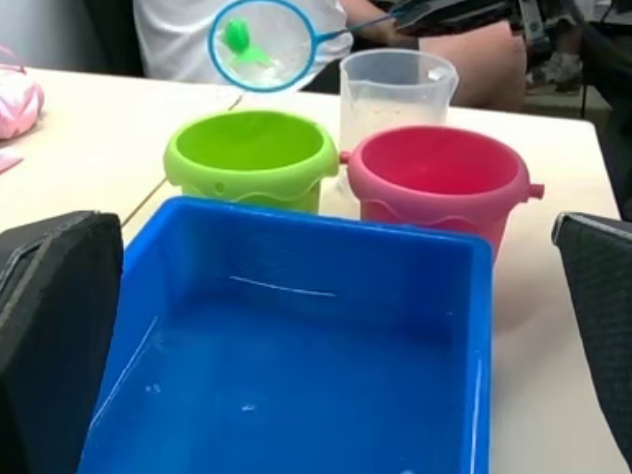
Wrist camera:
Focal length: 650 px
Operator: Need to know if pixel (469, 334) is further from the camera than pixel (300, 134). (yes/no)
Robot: no
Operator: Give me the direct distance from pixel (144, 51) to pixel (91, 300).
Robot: 40.5 in
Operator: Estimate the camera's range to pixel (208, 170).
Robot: 15.2 in
